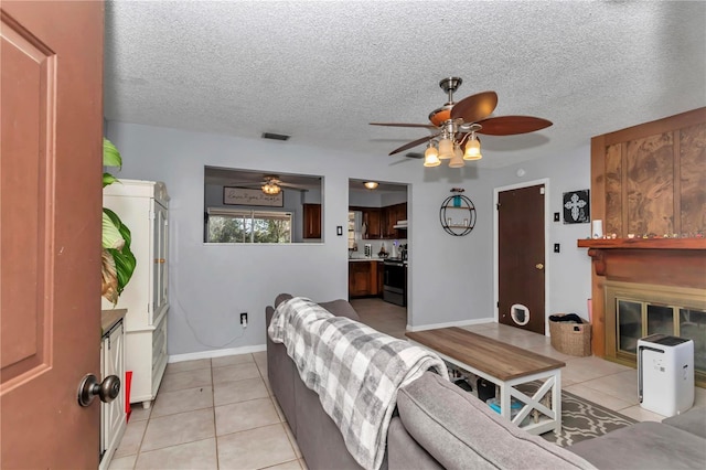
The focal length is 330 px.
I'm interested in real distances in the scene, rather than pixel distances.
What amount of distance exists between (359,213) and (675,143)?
5.65m

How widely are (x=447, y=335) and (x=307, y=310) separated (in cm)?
145

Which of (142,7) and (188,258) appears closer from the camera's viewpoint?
(142,7)

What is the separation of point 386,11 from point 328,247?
2.81m

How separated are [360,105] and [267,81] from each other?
82 cm

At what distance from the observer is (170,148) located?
348cm

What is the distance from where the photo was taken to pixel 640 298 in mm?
3318

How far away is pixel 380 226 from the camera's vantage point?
25.4 feet

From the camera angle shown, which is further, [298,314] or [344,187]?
[344,187]

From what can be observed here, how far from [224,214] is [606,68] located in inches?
248

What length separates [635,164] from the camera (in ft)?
11.2

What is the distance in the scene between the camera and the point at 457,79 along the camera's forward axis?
92.0 inches

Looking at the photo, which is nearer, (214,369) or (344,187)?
(214,369)

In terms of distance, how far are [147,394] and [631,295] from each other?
4.49 meters

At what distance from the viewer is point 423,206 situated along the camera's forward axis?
4.84m

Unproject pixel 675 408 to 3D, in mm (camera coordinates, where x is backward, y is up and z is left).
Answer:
(-2363, -1237, -2297)

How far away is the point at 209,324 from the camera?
360cm

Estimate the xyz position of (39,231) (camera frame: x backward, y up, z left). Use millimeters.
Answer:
(-596, 7, 564)

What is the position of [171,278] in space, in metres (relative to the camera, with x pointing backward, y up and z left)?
(-3.44, -0.45, 1.88)

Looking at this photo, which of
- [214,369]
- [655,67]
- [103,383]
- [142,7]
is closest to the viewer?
[103,383]

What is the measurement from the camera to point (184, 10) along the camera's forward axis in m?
1.72

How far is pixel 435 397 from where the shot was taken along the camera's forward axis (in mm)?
936

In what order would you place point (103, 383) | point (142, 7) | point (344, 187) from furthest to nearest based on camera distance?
1. point (344, 187)
2. point (142, 7)
3. point (103, 383)
